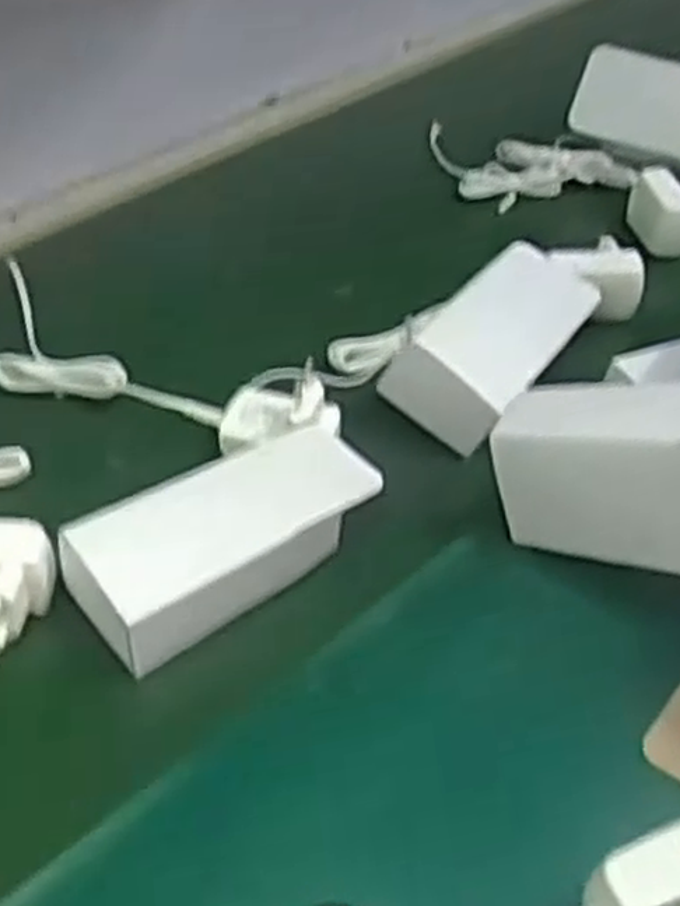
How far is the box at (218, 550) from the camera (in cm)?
52.8
